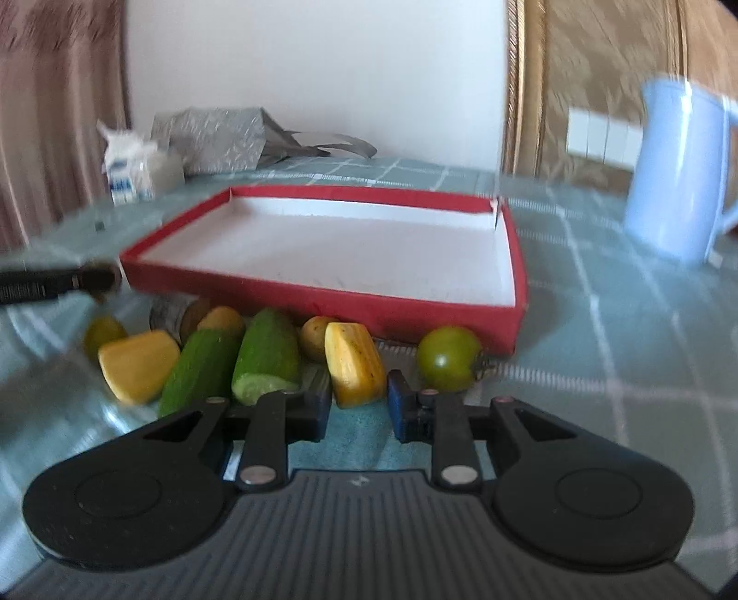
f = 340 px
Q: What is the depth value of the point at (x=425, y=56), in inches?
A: 24.7 in
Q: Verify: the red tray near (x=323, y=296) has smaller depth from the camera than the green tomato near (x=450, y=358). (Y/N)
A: N
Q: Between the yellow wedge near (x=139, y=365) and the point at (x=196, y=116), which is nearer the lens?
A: the yellow wedge near (x=139, y=365)
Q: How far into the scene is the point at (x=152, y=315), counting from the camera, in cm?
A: 19.4 cm
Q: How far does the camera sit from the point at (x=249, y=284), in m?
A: 0.207 m
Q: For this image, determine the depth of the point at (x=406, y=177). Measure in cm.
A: 51.5 cm
